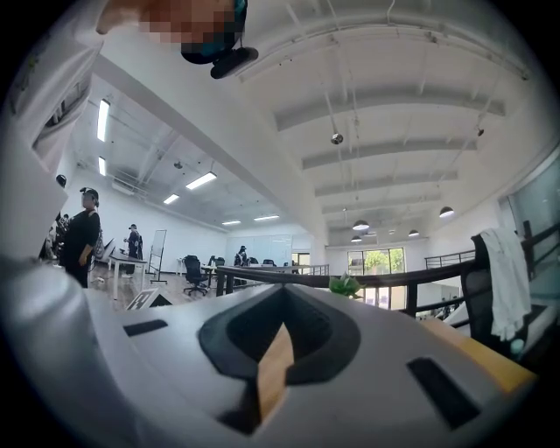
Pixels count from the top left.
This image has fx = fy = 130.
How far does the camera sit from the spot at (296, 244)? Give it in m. 5.68 meters
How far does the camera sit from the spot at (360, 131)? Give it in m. 2.27 meters
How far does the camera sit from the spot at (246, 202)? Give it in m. 5.82 meters
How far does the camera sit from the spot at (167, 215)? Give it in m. 4.81 meters
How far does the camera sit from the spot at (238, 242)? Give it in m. 6.26 meters
